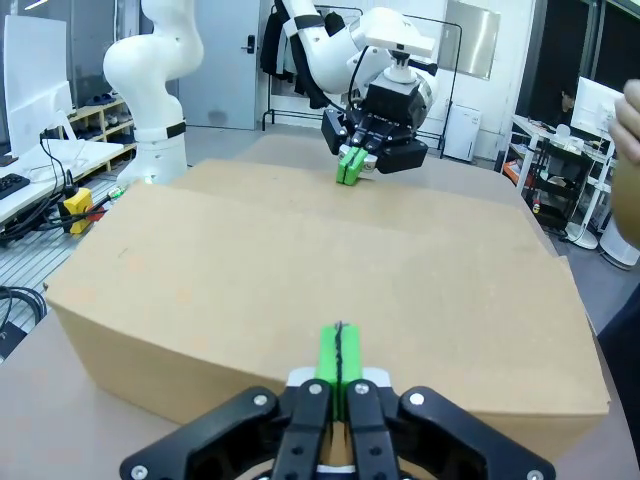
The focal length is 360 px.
> Looking at this photo, what's the depth of the spot at (513, 292)? A rough figure will do. Say it as you would aloud.
twenty-one centimetres
> Looking at this photo, what's the depth of the box at (329, 270)? A rough figure will do. Say it as you would aloud.
twenty-two centimetres
> Looking at this photo, what's the depth of the spot at (466, 439)? A rough figure will do. Say it as you would aloud.
eight centimetres
> Looking at this photo, what's the depth of the spot at (564, 131)? A rough figure will do. Say it as you would aloud.
two hundred fifteen centimetres
> Looking at this photo, what's the depth of the spot at (443, 194)? A rough figure will do. Say it as you would aloud.
thirty-five centimetres
